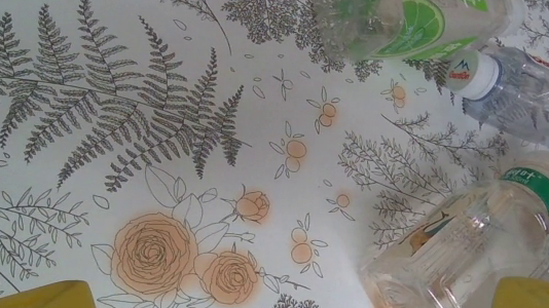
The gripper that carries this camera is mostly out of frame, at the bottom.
fingertips to the green-capped bottle seen at (382, 4) = 18.2 cm.
end effector aim correction toward the white cap seen at (472, 74) = Right 12.3 cm, up 0.2 cm.
end effector to the white cap seen at (472, 74) axial = 19.5 cm.
